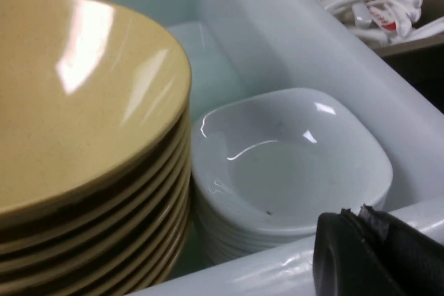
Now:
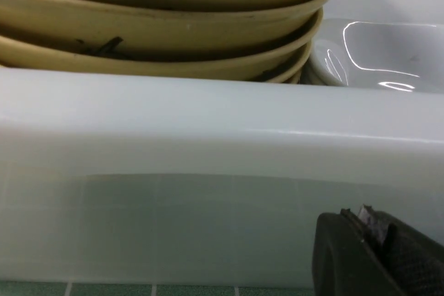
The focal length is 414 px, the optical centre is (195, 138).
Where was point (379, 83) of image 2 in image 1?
[255, 157]
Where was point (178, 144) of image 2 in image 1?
out of view
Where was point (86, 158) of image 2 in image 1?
out of view
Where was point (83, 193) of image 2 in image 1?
out of view
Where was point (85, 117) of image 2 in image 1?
out of view
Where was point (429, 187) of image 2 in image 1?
out of view
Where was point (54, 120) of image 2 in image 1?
out of view
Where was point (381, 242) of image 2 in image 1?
on the gripper
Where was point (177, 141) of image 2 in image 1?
out of view
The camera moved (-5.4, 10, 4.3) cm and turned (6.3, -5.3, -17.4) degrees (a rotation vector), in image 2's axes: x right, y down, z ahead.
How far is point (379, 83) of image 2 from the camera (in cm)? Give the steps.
In image 1: (255, 157)
Lens distortion: small
Corrected for the turn = (255, 157) rotated by (-6.3, 5.3, 17.4) degrees = (280, 227)
Parallax in y = 227 - 83 = 144 px
Pixels from centre = 227 - 138 = 89 px
Depth = (focal length × move down - pixels from centre × move ahead) / parallax = (414 × 10 - 89 × 4.3) / 144 = (4140 - 382.7) / 144 = 3757.3 / 144 = 26.1 cm
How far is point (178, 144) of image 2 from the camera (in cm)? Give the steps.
In image 1: out of view, so can't triangulate
Depth by eye ≈ 11.9 cm
